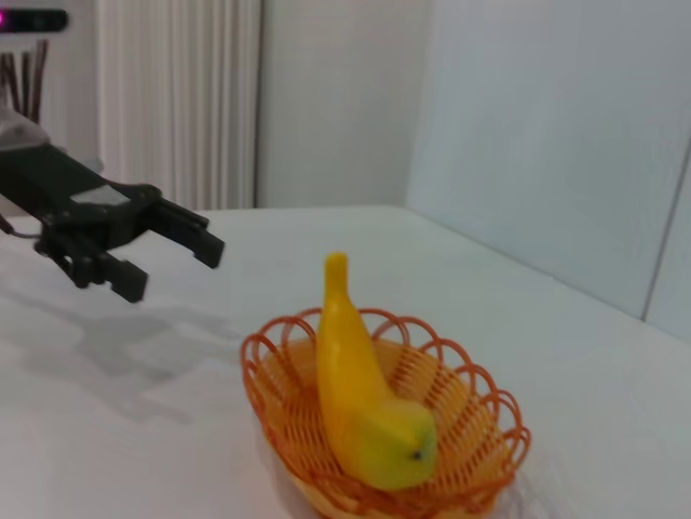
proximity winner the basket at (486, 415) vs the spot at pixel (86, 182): the basket at (486, 415)
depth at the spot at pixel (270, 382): 36.1 cm
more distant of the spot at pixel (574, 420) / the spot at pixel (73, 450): the spot at pixel (574, 420)
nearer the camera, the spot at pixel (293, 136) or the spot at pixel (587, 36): the spot at pixel (587, 36)
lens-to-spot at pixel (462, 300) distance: 56.9 cm
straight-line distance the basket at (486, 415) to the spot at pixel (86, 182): 27.9 cm
